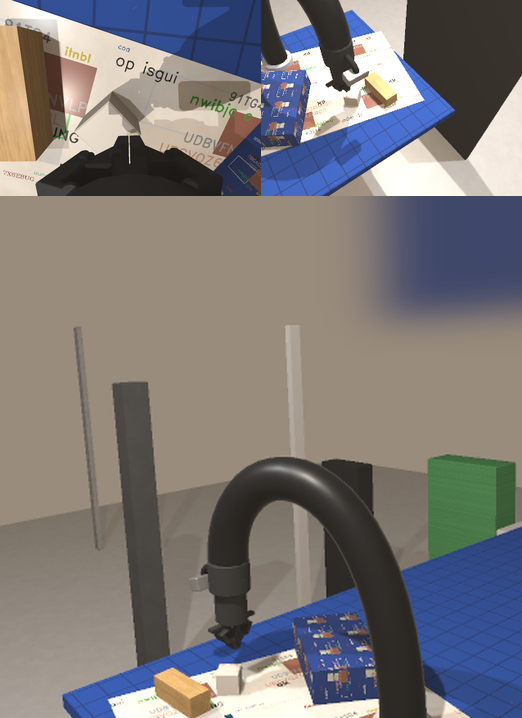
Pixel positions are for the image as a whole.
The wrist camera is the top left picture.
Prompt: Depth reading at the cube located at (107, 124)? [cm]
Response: 13.1 cm.

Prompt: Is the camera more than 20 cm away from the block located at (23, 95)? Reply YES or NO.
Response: NO.

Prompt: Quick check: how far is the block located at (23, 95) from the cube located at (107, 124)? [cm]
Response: 6.6 cm.

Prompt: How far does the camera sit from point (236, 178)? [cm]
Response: 16.2 cm.

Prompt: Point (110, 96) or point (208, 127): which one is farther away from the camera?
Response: Point (208, 127).

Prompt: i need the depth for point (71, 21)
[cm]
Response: 14.6 cm.

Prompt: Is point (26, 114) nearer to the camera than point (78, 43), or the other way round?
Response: Point (26, 114).

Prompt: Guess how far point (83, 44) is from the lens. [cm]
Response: 15.1 cm.

